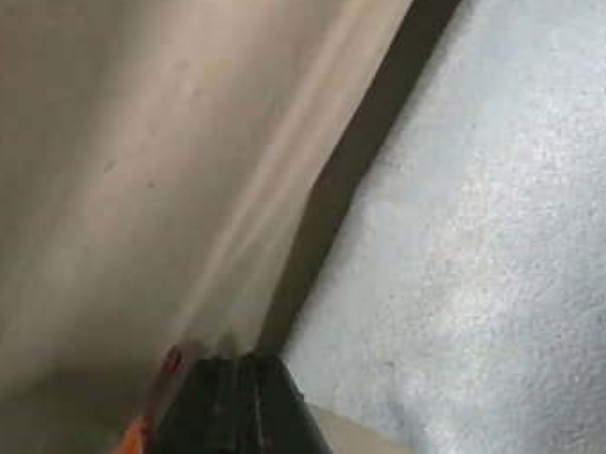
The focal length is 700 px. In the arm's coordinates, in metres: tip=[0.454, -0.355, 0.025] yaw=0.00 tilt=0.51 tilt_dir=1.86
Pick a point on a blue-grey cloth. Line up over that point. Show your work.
Blue-grey cloth: pixel (556, 304)
Going straight down, the gripper lands at: (236, 402)
Gap right in the picture ≈ 0.041 m
Gap up in the picture ≈ 0.015 m
Picture right, in the arm's axes = (cos(yaw), sin(yaw)) = (cos(0.00), sin(0.00)) = (1.000, 0.000)
Picture up, in the arm's axes = (-sin(yaw), cos(yaw)) = (0.000, 1.000)
Move = gap right · picture right + gap up · picture up = 0.041 · (1.000, 0.000) + 0.015 · (0.000, 1.000) = (0.041, 0.015) m
Goal = tip + move = (0.454, -0.355) + (0.041, 0.015) = (0.495, -0.340) m
Distance to move = √(0.041² + 0.015²) = 0.044 m
Already lined up (within 0.02 m)? 0.044 ≥ 0.02, so no
